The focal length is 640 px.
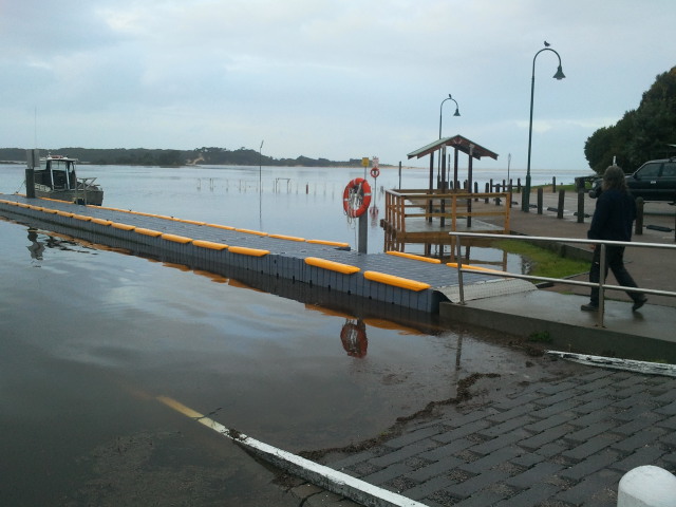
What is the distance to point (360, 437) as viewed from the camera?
4816mm

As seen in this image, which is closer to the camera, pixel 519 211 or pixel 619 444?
pixel 619 444

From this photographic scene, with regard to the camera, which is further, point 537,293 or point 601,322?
point 537,293

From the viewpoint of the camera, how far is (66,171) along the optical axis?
3434 cm

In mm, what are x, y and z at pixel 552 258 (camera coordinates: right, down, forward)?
(4681, 104, 13961)

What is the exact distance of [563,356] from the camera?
21.8ft

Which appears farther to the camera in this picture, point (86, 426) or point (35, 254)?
point (35, 254)

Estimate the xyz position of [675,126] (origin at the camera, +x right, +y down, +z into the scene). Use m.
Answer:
(20.71, -7.81, 39.34)

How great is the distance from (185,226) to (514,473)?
17.3 meters

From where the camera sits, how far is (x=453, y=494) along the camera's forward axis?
3.58m

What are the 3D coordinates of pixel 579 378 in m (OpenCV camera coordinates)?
(2.20, 1.14, 5.85)

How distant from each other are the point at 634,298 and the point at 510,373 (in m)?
2.17

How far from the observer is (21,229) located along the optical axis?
72.1 feet

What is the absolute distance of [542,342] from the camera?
23.9ft

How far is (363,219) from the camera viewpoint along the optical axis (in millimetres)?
12508

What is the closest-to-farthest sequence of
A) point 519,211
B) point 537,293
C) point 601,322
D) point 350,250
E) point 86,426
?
point 86,426
point 601,322
point 537,293
point 350,250
point 519,211

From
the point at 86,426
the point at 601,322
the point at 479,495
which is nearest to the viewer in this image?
the point at 479,495

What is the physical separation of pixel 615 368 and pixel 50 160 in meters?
33.5

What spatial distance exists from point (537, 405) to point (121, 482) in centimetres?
316

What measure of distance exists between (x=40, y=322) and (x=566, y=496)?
7383mm

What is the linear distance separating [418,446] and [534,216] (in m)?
20.7

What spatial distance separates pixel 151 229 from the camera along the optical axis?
1864 cm

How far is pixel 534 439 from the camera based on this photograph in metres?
4.35
